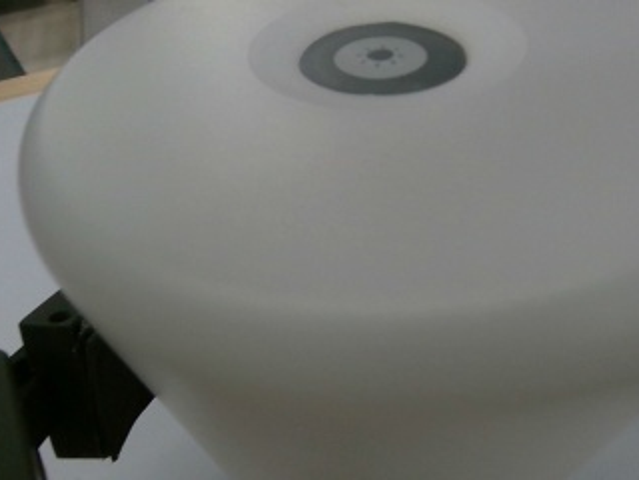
The spot at (8,81) is at a depth of 36.4 centimetres.
Depth comparison of the spot at (124,459) and the spot at (16,199): the farther is the spot at (16,199).
A string stretched from the spot at (124,459) to the spot at (56,379) would measure 8.1 centimetres.
Along the camera's viewing axis, the spot at (630,443) is 12.6 centimetres out.
